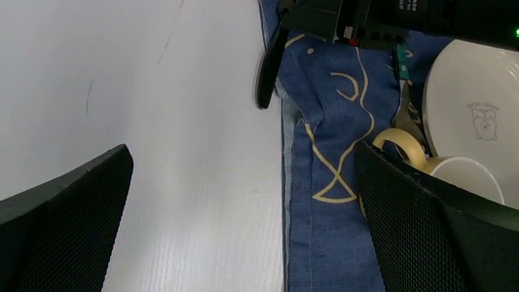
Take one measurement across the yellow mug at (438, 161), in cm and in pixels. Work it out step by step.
True size ≈ 10.2 cm
Opposite edges: (378, 136), (500, 187)
Size in the image = √((500 − 378)² + (187 − 136)²) = 132 px
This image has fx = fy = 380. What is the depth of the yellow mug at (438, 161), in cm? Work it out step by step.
Depth = focal length × true size ÷ size in the image = 380 × 10.2 ÷ 132 = 29.4 cm
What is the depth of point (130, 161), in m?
0.151
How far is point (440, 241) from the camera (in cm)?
8.5
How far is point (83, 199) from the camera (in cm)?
10.5
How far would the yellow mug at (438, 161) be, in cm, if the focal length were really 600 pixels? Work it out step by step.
Depth = focal length × true size ÷ size in the image = 600 × 10.2 ÷ 132 = 46.4 cm
